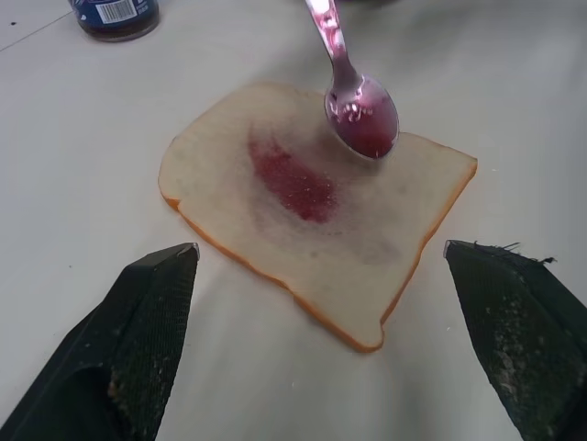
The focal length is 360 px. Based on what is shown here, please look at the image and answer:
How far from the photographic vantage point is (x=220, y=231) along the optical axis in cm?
16.0

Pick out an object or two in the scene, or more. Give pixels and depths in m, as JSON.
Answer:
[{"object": "jam-coated spoon bowl", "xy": [362, 115], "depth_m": 0.156}, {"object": "bread slice", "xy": [315, 230], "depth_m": 0.157}]

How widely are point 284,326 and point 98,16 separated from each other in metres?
0.241

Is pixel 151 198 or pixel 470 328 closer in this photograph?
pixel 470 328

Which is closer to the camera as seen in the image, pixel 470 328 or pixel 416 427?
pixel 470 328

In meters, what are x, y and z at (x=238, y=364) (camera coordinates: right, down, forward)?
(-0.020, 0.051, 0.132)

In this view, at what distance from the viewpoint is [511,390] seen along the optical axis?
0.073 m

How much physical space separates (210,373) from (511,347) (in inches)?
3.84

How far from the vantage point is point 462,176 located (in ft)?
0.551

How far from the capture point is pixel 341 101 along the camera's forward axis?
15.7 centimetres

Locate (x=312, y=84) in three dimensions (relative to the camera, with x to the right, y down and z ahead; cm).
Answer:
(1.1, -8.4, 21.9)

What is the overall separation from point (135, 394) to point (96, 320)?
0.015 metres

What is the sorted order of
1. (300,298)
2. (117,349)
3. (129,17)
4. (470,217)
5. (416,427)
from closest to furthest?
(117,349) < (416,427) < (300,298) < (470,217) < (129,17)

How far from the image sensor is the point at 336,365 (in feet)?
0.428

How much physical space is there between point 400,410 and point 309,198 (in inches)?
3.55

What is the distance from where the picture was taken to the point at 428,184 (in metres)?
0.168

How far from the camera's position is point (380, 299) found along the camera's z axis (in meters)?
0.139

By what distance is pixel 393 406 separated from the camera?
0.398ft
